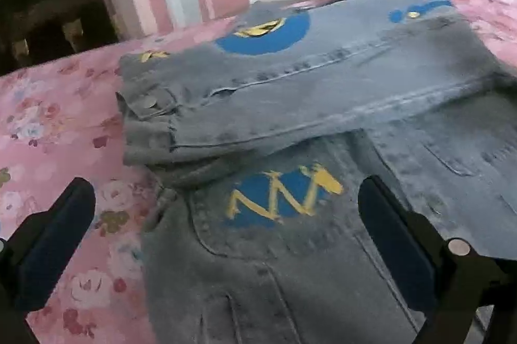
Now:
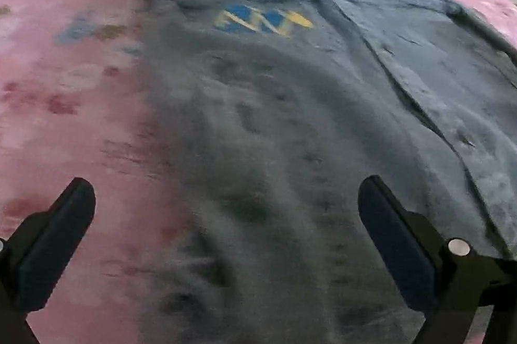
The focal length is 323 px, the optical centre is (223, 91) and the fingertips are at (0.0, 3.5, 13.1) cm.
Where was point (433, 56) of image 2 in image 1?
[489, 188]
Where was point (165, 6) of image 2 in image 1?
[162, 201]
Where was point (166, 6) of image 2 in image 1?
[163, 200]
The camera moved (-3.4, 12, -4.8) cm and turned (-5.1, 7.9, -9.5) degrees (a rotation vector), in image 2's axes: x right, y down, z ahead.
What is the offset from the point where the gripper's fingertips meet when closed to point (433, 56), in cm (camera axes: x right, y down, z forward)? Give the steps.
Same point in image 1: (489, 188)
Lens distortion: too large to triangulate
Depth by eye ≈ 25.4 cm
Right of the camera ≈ 19.6 cm
Down from the camera ≈ -3.3 cm
Offset = (right, down, depth) − fingertips = (19.6, -3.3, 25.4) − (0.0, 3.5, 13.1) = (19.6, -6.8, 12.3) cm
Between the fingers? no
